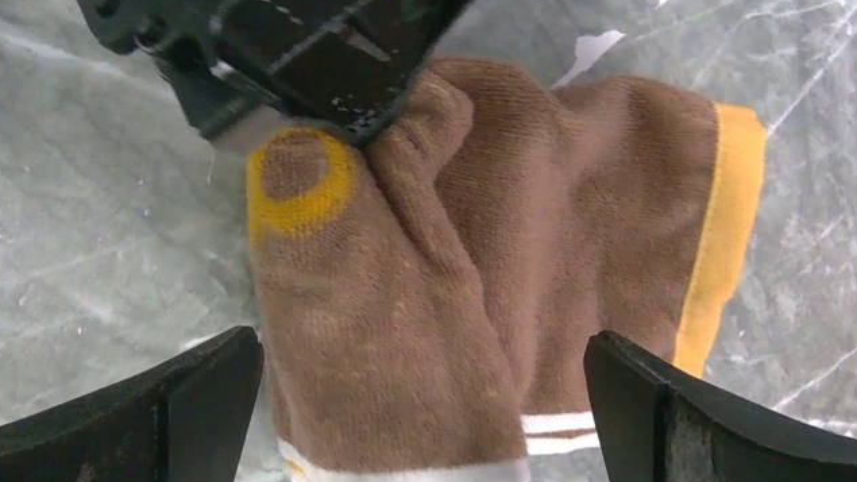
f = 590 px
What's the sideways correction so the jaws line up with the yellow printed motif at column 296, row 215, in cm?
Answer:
3.1cm to the left
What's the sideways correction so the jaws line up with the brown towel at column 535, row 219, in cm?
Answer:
3.4cm to the right
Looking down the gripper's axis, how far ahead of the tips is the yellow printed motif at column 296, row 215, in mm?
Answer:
about 23mm
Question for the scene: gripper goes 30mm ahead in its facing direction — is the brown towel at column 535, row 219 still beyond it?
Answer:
yes
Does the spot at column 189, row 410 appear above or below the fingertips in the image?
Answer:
below
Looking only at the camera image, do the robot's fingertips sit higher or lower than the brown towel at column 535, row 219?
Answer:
lower
